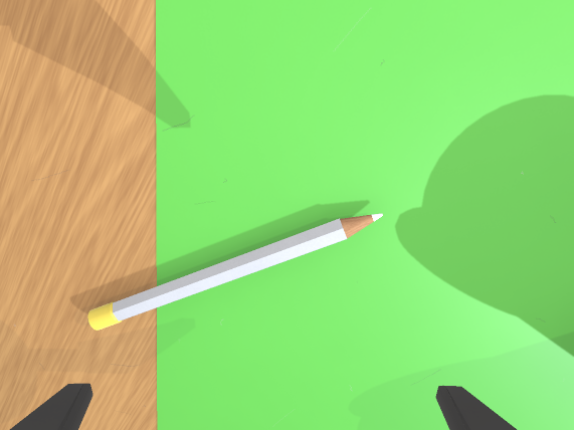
lateral delta fingertips to the pencil at pixel column 229, row 270
Use mm. Roughly is fine.
Answer: Looks like 14 millimetres to the left.
How far are the pincers' tips from the spot at pixel column 129, row 349 (mm)? Roughly is fine.
Answer: About 115 millimetres from the spot at pixel column 129, row 349.
Distance the end effector must still advance to draw even with the pencil at pixel column 229, row 270 (mm)? Roughly is fine.
Answer: I'd say 67 millimetres.
Along the tool's pointing axis, how far past the tip is the spot at pixel column 397, row 360 (mm)? Roughly is fine.
Answer: About 74 millimetres along the axis.
